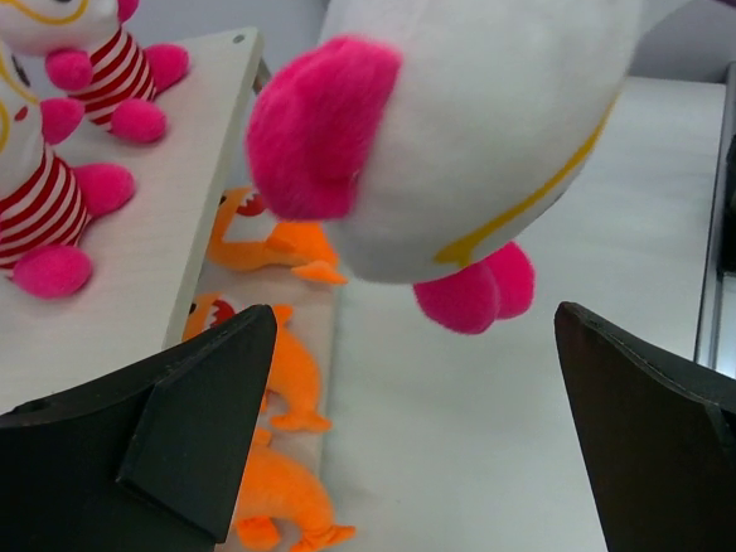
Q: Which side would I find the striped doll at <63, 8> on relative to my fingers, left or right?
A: Left, that's it.
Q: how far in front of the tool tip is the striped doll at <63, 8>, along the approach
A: About 0.268m, forward only.
